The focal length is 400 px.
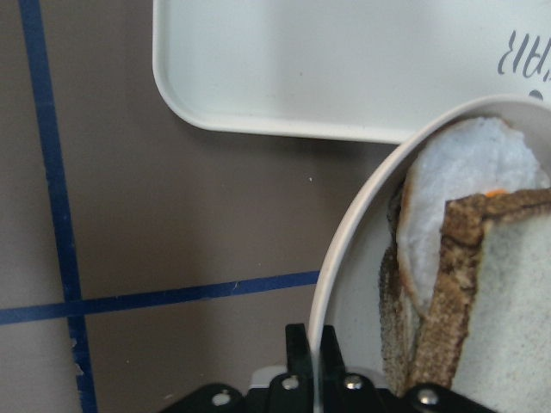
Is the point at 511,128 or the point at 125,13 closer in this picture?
the point at 511,128

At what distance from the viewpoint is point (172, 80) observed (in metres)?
0.227

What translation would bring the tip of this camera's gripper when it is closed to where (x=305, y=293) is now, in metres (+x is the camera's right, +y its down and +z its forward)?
(0.007, 0.003, 0.123)

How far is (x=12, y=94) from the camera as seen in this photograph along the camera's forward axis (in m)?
0.212

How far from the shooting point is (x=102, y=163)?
231mm

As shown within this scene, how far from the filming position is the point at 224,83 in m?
0.236

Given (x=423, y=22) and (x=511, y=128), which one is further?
(x=423, y=22)

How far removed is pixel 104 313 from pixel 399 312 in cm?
18.1

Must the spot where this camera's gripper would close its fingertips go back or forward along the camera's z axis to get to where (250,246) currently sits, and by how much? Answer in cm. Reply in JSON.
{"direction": "forward", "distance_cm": 10.5}

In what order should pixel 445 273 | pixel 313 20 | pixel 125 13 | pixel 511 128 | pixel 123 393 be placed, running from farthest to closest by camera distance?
pixel 123 393, pixel 313 20, pixel 125 13, pixel 511 128, pixel 445 273

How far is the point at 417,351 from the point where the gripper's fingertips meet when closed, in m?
0.045

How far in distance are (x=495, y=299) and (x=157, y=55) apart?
20.0 cm

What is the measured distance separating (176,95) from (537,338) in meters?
0.216

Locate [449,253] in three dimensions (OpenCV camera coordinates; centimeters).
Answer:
(6.7, 1.8, 15.6)

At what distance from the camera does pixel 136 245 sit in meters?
0.246

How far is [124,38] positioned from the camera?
0.720 feet

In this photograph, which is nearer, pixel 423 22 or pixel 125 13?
pixel 125 13

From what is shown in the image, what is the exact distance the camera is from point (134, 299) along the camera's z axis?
0.831ft

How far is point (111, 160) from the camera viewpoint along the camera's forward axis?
232mm

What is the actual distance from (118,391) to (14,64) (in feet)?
0.681

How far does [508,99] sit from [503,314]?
96 mm

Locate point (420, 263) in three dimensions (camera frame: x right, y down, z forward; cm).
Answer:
(5.8, 2.3, 16.3)

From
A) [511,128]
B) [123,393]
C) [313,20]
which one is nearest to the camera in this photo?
[511,128]

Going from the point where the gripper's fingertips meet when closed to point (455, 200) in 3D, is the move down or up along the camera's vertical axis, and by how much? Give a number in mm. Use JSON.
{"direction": "up", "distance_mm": 60}

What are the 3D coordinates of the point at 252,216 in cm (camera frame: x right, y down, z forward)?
(-1.6, 0.5, 26.1)

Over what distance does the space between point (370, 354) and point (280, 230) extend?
0.110m

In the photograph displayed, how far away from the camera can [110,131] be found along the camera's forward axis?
0.749 feet
